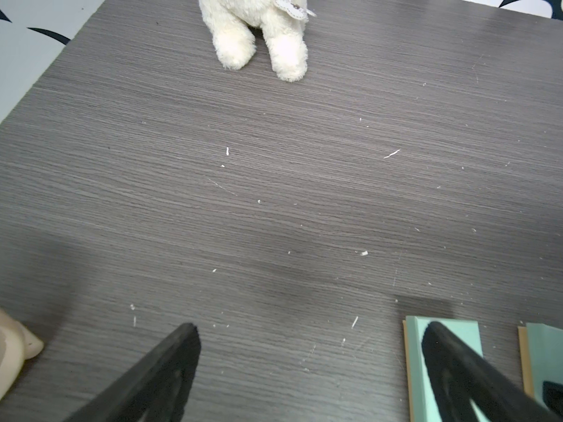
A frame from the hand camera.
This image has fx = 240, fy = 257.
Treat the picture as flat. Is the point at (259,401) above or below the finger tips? below
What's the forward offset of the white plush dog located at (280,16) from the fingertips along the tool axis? 25.7 centimetres
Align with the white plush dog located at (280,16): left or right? left
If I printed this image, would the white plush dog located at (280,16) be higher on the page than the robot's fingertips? yes
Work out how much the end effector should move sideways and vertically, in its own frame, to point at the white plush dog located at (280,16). left: 2.9 centimetres / up: 14.2 centimetres
